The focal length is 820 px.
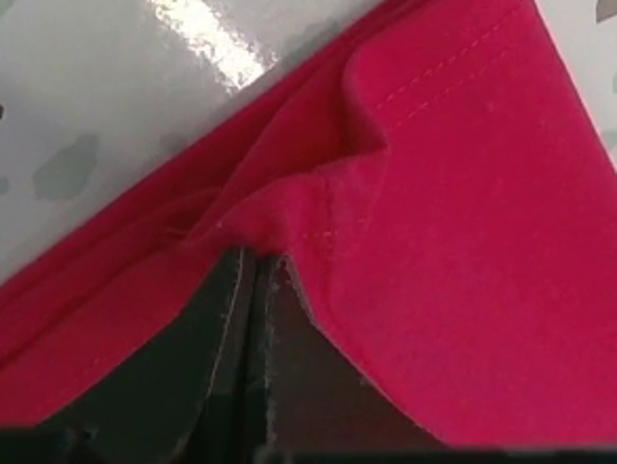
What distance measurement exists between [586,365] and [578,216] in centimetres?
4.3

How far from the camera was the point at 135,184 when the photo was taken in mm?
174

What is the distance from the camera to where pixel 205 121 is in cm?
17.5

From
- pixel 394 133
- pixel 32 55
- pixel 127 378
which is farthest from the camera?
pixel 394 133

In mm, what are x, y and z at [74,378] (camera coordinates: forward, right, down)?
(174, -48, 30)

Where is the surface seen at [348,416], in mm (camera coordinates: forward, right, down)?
(81, 4, 17)

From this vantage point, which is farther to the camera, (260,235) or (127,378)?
(260,235)

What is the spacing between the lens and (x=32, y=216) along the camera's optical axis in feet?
0.555

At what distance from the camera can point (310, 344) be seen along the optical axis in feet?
0.333

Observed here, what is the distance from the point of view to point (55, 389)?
0.173m

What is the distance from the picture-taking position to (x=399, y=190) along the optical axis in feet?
0.629

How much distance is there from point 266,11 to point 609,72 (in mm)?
93

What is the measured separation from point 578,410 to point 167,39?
148 mm

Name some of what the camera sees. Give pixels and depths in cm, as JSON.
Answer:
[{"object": "pink t-shirt", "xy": [500, 192], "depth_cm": 20.0}]

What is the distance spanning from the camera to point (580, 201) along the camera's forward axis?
20.8cm

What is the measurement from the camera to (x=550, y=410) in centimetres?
22.5

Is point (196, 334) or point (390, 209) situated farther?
point (390, 209)

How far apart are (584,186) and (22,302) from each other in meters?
0.136
